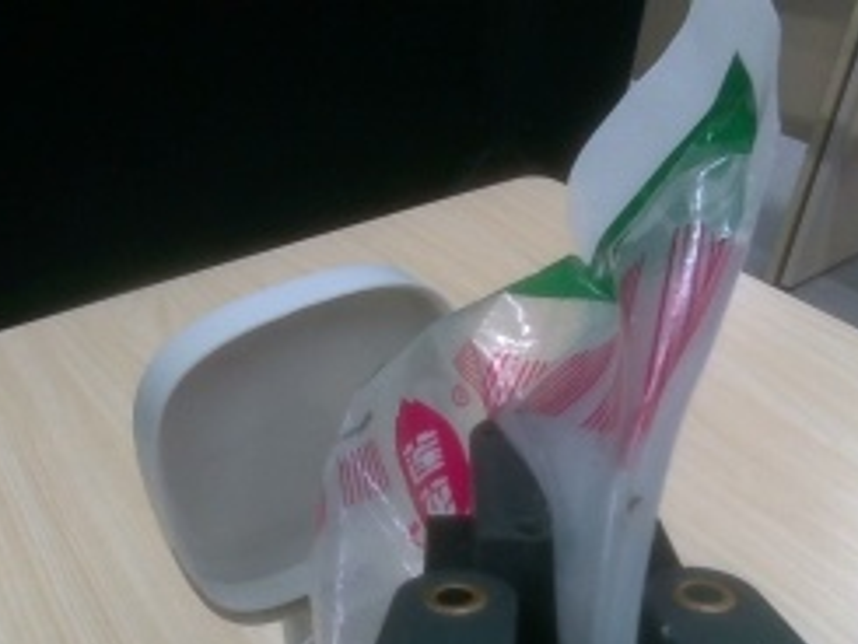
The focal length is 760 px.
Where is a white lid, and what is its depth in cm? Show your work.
Position in the image: (246, 386)
Opposite edges: (183, 568), (331, 270)
Apparent size = sqrt((331 - 183)**2 + (568 - 270)**2) = 333 px
Actual size ~ 6.9 cm
Depth = focal length * actual size / apparent size = 760 * 6.9 / 333 = 15.7 cm
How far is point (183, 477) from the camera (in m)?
0.147
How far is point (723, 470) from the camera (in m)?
0.375
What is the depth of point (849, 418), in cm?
41.3
